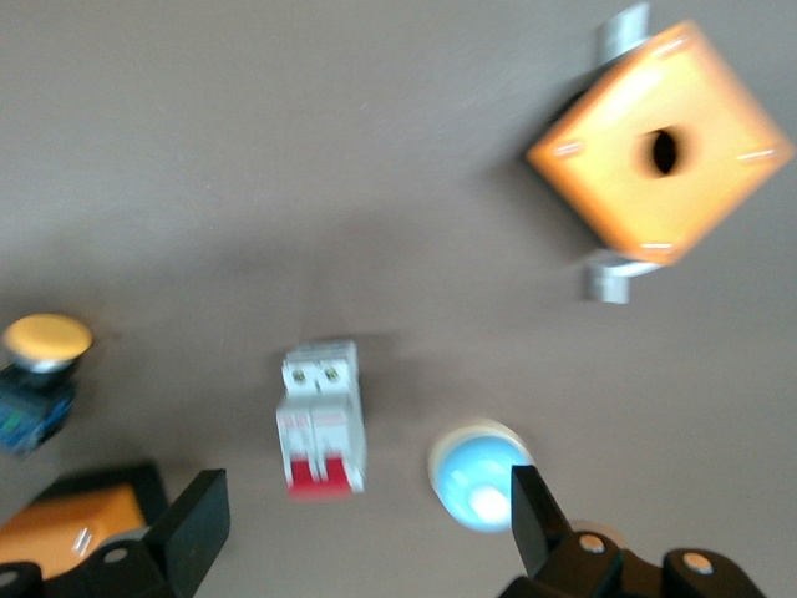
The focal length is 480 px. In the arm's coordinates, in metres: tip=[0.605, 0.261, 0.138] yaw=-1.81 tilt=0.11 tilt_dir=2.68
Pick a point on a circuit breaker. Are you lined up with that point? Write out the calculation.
Circuit breaker: pixel (319, 411)
Spot straight below the gripper: (386, 349)
Gap right in the image ≈ -0.031 m
Gap up in the image ≈ -0.013 m
Image right, in the arm's axes = (cos(yaw), sin(yaw)) = (cos(-1.81), sin(-1.81)) = (-0.237, -0.972)
Image up, in the arm's axes = (-sin(yaw), cos(yaw)) = (0.972, -0.237)
Move = gap right * image right + gap up * image up = -0.031 * (-0.237, -0.972) + (-0.013) * (0.972, -0.237) = (-0.005, 0.033) m
Goal = tip + move = (0.605, 0.261) + (-0.005, 0.033) = (0.600, 0.294) m
Length of the move = sqrt((-0.005)^2 + 0.033^2) = 0.033 m
Lined up (within 0.02 m)? 0.033 >= 0.02, so no
